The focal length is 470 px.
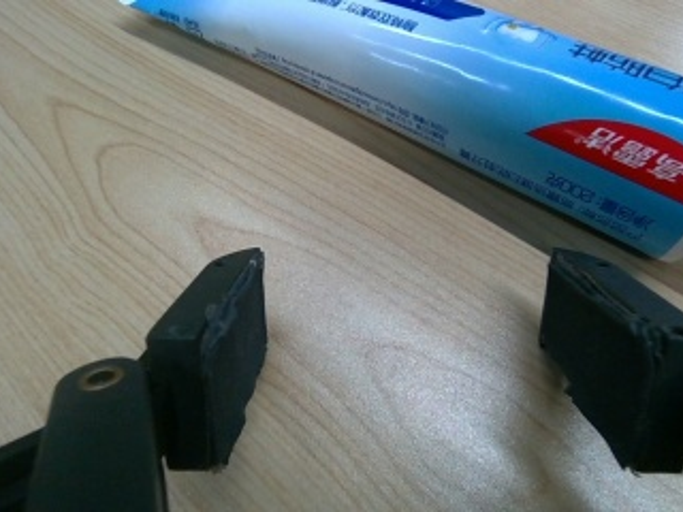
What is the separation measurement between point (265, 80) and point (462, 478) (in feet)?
0.429

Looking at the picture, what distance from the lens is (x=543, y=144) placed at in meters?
0.103

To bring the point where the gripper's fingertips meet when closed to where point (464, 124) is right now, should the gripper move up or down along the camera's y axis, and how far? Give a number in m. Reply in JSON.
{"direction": "up", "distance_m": 0.039}

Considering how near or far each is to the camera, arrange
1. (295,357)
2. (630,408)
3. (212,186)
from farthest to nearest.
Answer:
(212,186)
(295,357)
(630,408)

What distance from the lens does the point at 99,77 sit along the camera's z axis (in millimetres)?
160

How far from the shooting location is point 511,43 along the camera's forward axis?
0.106m

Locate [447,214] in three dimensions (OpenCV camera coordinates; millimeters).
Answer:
(29, -11, 124)

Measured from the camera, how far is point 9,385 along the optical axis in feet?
0.354

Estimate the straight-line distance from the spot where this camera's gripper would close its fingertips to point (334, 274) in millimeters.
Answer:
17

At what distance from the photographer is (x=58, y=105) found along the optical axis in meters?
0.154

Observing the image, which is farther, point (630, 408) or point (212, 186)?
point (212, 186)

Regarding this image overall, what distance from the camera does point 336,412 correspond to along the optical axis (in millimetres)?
100

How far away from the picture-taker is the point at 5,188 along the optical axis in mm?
137

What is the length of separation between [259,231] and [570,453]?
3.52 inches

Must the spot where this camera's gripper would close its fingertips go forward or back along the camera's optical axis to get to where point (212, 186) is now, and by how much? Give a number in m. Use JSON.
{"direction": "forward", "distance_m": 0.021}

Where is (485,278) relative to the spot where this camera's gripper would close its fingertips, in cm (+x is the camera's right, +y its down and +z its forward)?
(2.2, -0.1, 0.2)

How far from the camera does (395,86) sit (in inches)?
4.67

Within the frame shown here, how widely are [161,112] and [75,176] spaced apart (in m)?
0.032

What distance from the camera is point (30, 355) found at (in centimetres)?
11.1

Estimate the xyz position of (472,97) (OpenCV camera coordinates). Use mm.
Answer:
(31, -38, 108)

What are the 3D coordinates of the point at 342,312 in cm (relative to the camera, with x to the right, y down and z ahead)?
(0.0, 1.4, 11.2)

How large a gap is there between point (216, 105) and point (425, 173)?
2.79 inches

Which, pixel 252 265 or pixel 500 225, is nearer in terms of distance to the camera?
pixel 252 265

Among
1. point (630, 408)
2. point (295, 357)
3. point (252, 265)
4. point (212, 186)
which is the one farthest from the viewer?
point (212, 186)

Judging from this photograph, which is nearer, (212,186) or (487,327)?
(487,327)

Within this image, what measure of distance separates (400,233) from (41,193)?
0.336ft

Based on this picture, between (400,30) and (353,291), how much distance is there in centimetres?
6.7
